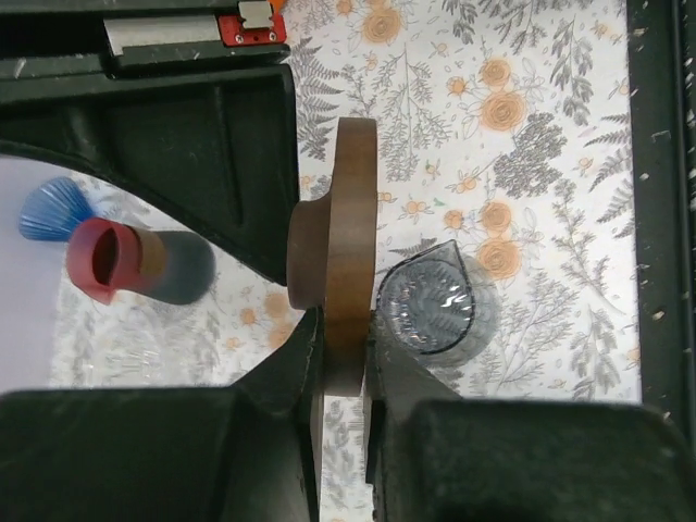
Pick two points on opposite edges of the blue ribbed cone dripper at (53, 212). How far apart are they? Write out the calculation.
True span ≈ 9.3 cm
Opposite edges: (27, 238), (79, 188)
Span in the image = √((79 - 27)² + (238 - 188)²) = 72 px
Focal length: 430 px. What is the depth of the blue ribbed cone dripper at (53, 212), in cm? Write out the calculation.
Distance = focal length · true span / span in the image = 430 · 9.3 / 72 = 55.5 cm
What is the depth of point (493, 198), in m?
0.409
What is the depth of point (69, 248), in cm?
41.1
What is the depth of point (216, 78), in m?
0.122
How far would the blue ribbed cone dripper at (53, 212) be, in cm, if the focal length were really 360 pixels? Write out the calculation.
Distance = focal length · true span / span in the image = 360 · 9.3 / 72 = 46.5 cm
